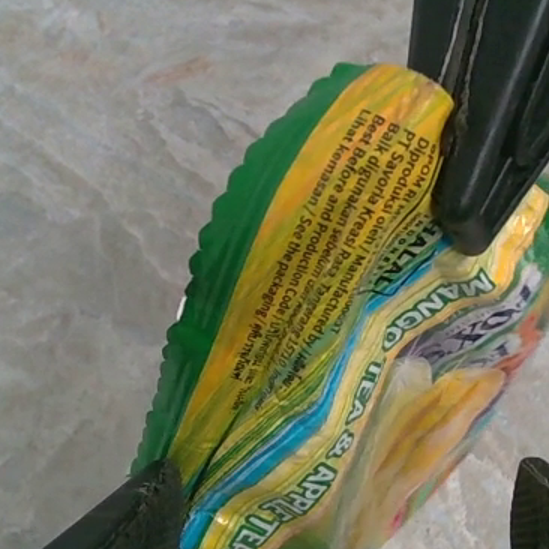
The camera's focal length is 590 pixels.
For this image, determine the depth of the packet. (Unit: metres) Roughly is fine. Format: JSON
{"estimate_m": 0.09}

